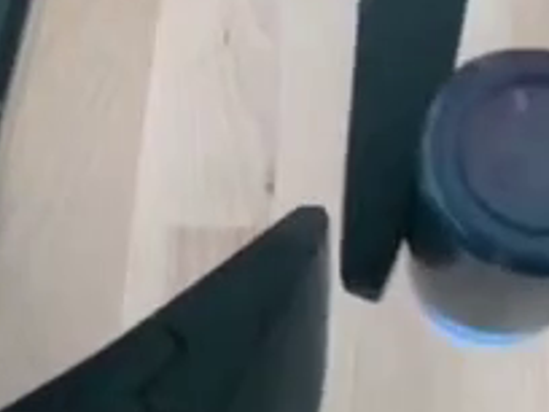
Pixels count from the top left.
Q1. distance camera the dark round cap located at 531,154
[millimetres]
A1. 77 mm

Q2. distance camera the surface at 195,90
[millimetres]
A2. 324 mm

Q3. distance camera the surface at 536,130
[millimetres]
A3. 77 mm

